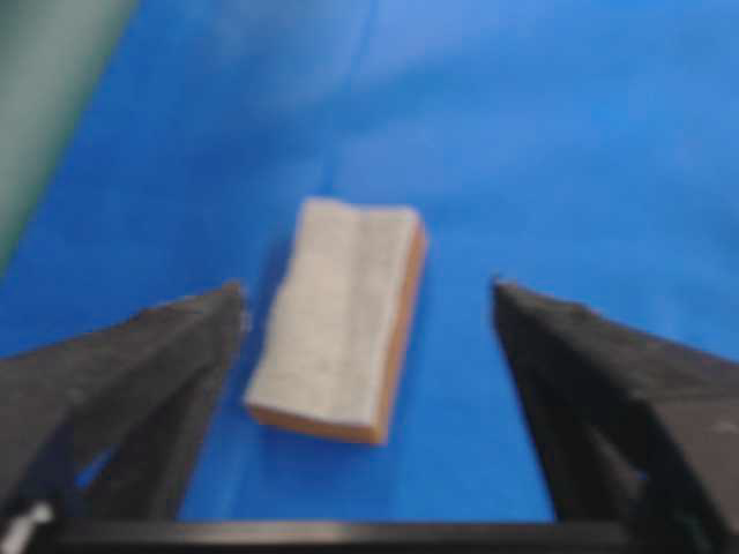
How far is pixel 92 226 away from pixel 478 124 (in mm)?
206

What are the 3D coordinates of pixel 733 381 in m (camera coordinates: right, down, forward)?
(0.050, 0.015, 0.098)

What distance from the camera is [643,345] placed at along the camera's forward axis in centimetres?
11.4

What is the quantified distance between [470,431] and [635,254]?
0.111 meters

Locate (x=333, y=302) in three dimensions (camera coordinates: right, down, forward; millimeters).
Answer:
(-10, 13, 303)

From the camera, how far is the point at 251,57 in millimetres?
432

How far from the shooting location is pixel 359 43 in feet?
1.395

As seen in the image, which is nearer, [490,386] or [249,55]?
[490,386]

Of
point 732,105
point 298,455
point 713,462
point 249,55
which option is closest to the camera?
point 713,462

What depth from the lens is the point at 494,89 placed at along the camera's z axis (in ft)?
1.283

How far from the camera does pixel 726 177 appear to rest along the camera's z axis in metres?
0.341

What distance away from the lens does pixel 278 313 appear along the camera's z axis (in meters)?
0.305

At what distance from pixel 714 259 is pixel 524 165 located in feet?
0.318

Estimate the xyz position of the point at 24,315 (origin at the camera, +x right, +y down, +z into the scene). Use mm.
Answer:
(-160, 21, 353)

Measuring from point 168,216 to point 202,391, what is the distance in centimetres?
24.8

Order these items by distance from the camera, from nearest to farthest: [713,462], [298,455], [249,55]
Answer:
[713,462], [298,455], [249,55]

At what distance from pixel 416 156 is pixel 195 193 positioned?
0.116 metres

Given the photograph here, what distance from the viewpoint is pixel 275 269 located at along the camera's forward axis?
351 millimetres

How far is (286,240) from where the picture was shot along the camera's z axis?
0.359 m

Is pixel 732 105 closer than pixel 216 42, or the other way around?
pixel 732 105

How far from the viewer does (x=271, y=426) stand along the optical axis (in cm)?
30.9

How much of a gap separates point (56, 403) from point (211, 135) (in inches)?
12.78
